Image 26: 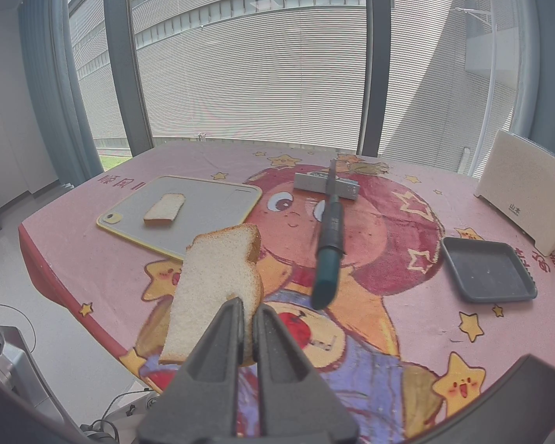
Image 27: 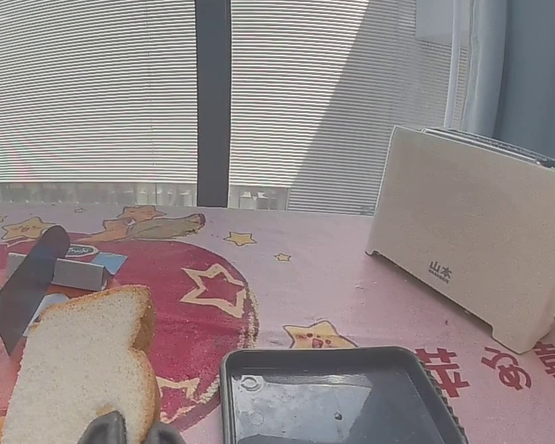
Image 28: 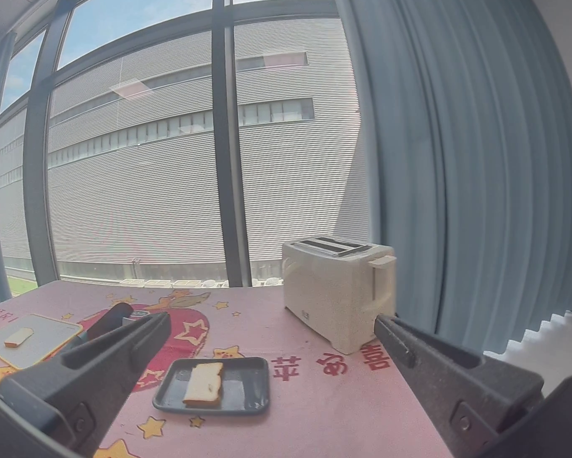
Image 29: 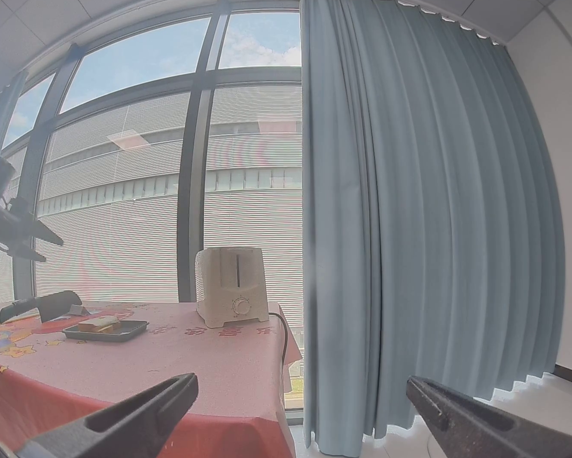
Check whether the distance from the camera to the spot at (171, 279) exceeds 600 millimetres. Yes.
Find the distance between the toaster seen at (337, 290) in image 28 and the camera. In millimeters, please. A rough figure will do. 343
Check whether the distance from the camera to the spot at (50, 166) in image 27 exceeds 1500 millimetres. No.
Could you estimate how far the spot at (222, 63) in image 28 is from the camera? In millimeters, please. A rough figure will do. 767
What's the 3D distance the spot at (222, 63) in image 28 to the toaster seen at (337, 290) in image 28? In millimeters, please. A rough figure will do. 986
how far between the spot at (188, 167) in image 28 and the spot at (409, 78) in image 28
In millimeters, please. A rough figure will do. 988
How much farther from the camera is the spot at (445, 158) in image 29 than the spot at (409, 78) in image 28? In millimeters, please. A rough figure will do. 336
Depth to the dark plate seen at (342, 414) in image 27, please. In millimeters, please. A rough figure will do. 227
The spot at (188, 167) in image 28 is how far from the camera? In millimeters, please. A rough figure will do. 939
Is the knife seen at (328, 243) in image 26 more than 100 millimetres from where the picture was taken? Yes.
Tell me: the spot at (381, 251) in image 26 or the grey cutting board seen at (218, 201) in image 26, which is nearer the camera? spot at (381, 251) in image 26
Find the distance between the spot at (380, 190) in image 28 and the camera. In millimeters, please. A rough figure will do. 731
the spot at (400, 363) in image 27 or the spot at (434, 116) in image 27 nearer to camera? spot at (400, 363) in image 27
